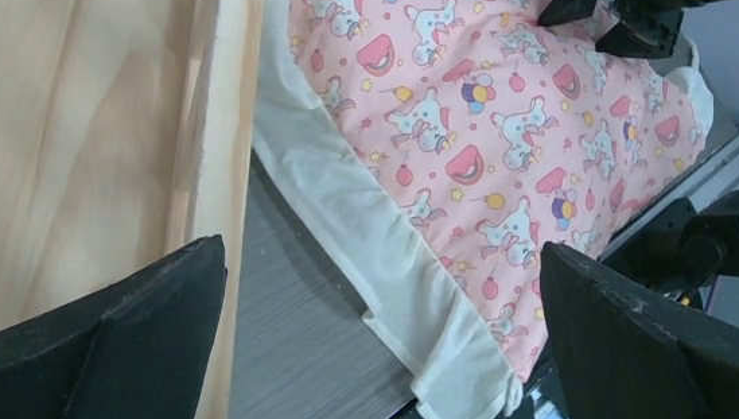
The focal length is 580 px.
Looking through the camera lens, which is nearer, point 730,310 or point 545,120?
point 545,120

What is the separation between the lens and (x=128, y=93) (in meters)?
0.374

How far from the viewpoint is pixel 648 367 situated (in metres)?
0.086

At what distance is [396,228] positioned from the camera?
50.2cm

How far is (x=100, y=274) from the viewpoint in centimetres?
35.0

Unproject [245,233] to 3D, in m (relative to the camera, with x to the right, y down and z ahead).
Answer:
(-0.101, 0.019, 0.485)

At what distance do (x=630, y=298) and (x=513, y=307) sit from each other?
418 millimetres

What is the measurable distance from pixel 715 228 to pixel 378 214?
313 millimetres

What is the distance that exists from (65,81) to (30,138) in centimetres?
4.1

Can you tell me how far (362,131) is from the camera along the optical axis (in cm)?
49.4

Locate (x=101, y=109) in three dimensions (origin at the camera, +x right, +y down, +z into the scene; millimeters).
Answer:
(-168, -63, 366)

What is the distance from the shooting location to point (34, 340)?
0.082 metres

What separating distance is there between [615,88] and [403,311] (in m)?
0.301

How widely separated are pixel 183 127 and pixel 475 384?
32.0 cm

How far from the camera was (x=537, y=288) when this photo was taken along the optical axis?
50.1 centimetres

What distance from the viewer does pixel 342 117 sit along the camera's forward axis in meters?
0.493

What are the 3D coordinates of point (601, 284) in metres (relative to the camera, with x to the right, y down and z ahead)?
(0.042, 0.014, 0.105)

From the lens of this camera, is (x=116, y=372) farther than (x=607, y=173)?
No

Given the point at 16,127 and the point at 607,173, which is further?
the point at 607,173

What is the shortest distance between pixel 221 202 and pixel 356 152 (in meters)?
0.175

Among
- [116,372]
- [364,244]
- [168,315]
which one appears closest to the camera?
[116,372]

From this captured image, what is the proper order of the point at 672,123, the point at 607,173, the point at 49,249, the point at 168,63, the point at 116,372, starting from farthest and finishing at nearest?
the point at 672,123
the point at 607,173
the point at 168,63
the point at 49,249
the point at 116,372

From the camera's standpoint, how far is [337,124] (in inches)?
19.45
